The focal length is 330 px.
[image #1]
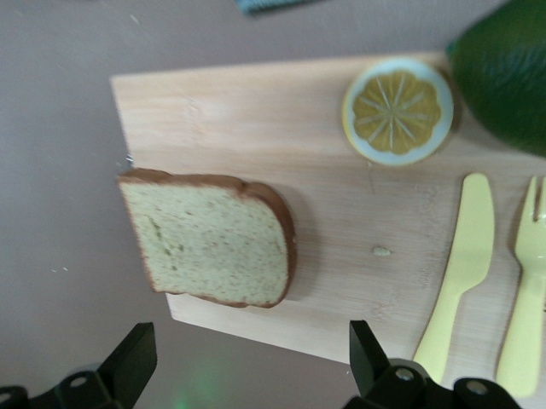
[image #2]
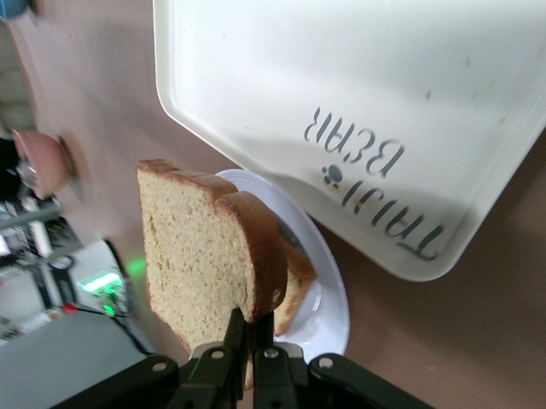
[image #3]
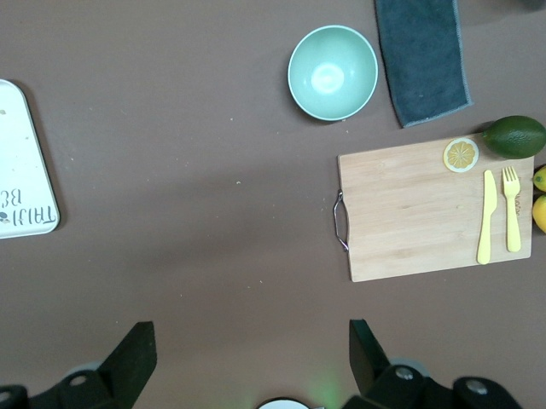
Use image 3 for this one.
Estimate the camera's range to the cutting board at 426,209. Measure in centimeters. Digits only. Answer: 57.5
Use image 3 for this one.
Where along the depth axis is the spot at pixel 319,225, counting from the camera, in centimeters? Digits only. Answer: 59.4
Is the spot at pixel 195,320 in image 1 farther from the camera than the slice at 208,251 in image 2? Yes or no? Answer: yes
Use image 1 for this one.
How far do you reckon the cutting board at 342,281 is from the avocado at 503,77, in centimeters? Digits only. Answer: 16.8
